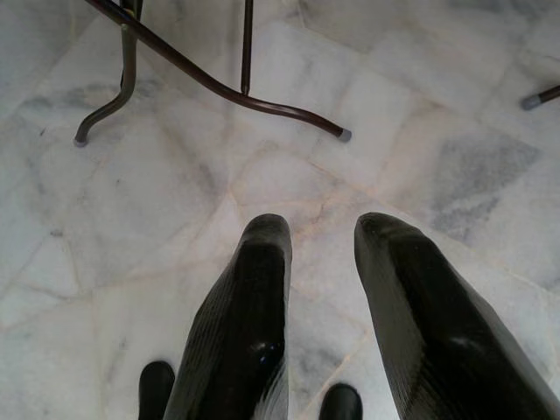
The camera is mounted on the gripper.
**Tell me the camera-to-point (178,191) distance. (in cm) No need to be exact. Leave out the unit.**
79

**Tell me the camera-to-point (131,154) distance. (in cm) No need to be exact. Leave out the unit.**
85

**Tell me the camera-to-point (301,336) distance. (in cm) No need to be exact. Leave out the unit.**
66

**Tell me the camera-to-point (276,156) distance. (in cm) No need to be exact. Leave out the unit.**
78

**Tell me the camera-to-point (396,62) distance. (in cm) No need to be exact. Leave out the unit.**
84

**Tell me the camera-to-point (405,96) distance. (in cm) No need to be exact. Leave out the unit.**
81

